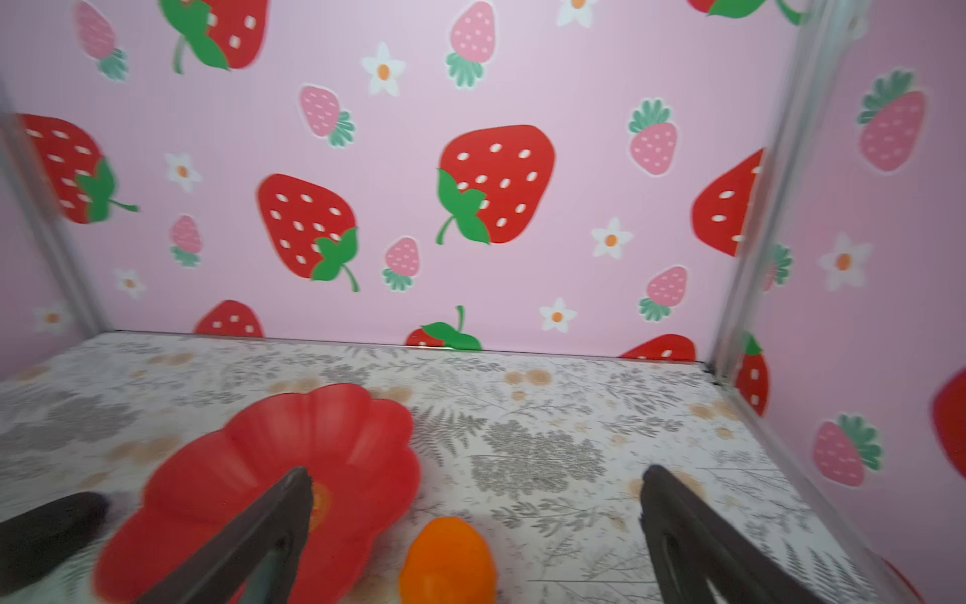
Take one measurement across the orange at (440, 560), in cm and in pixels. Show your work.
Real span: about 6.4 cm
Edges: (405, 560), (493, 560)
Span in the image = 493 - 405 = 88 px
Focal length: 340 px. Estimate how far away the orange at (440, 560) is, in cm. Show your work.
Distance = focal length * real span / span in the image = 340 * 6.4 / 88 = 24.7 cm
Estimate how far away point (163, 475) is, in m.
0.32
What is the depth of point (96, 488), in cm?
36.7
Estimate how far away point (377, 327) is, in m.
0.64
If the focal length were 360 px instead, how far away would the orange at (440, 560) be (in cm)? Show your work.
Distance = focal length * real span / span in the image = 360 * 6.4 / 88 = 26.2 cm
